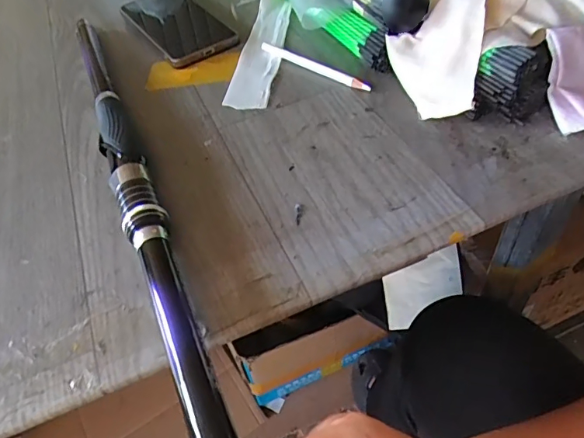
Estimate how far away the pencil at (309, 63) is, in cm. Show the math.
Edge pixels: (261, 44), (371, 89)
Real size across the line of sight ≈ 10.8 cm
Size in the image = √((371 - 261)² + (89 - 44)²) = 119 px
Focal length ≈ 460 px
Distance = focal length × real size / size in the image = 460 × 10.8 / 119 = 41.7 cm
